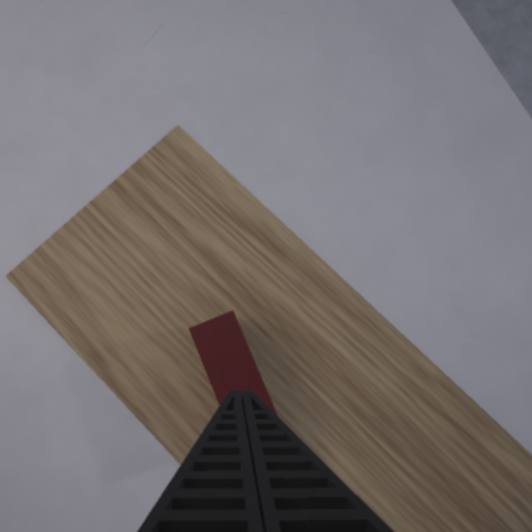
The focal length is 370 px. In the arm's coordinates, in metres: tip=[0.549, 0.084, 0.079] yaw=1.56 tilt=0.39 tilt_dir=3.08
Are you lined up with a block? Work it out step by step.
Block: at (227, 357)
Going straight down, the gripper lands at: (228, 384)
Offset right in the image ≈ -0.001 m
Offset up in the image ≈ 0.019 m
Image right, in the arm's axes = (cos(yaw), sin(yaw)) = (cos(1.56), sin(1.56)) = (0.011, 1.000)
Image up, in the arm's axes = (-sin(yaw), cos(yaw)) = (-1.000, 0.011)
Move = offset right * image right + offset up * image up = -0.001 * (0.011, 1.000) + 0.019 * (-1.000, 0.011) = (-0.019, -0.001) m
New position = tip + move = (0.549, 0.084) + (-0.019, -0.001) = (0.530, 0.083) m
Distance to move = sqrt((-0.019)^2 + (-0.001)^2) = 0.019 m
Lined up (within 0.02 m)? 0.019 < 0.02, so yes
